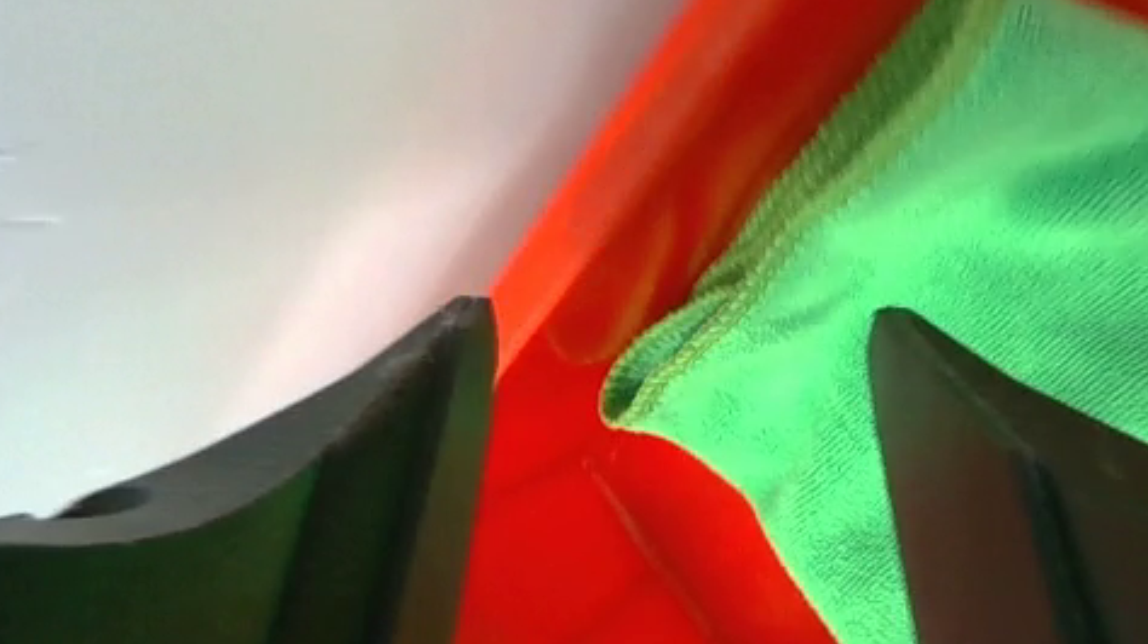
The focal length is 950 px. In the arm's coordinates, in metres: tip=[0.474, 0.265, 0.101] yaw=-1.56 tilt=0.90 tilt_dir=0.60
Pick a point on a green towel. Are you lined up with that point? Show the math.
Green towel: pixel (1045, 177)
Going straight down, the gripper lands at: (824, 271)
Error right in the image ≈ 0.040 m
Error up in the image ≈ 0.021 m
Image right, in the arm's axes = (cos(yaw), sin(yaw)) = (cos(-1.56), sin(-1.56)) = (0.011, -1.000)
Image up, in the arm's axes = (-sin(yaw), cos(yaw)) = (1.000, 0.011)
Move = error right × image right + error up × image up = 0.040 × (0.011, -1.000) + 0.021 × (1.000, 0.011) = (0.021, -0.040) m
Goal = tip + move = (0.474, 0.265) + (0.021, -0.040) = (0.495, 0.225) m
Distance to move = √(0.021² + (-0.040)²) = 0.045 m
Lined up (within 0.02 m)? 0.045 ≥ 0.02, so no
